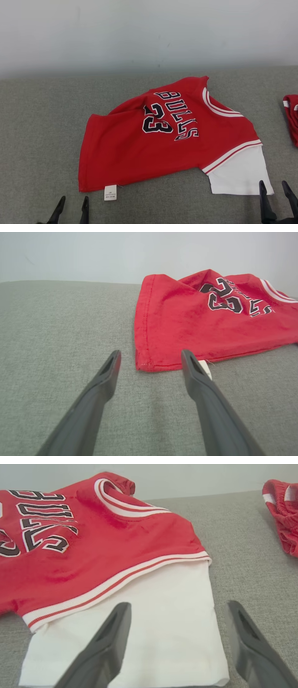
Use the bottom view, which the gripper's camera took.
### Depth reading at the white sleeve at column 148, row 628?
0.173 m

### Depth check: is pixel column 68, row 576 in front of pixel column 253, row 641 from the camera's point of view?
no

### Tell me: pixel column 75, row 500 or pixel column 57, row 562, which is nearer the camera?
pixel column 57, row 562

### Along the viewing direction, how far away is pixel column 64, row 528?
0.270 m

### the depth at pixel column 171, row 634?
0.165 m

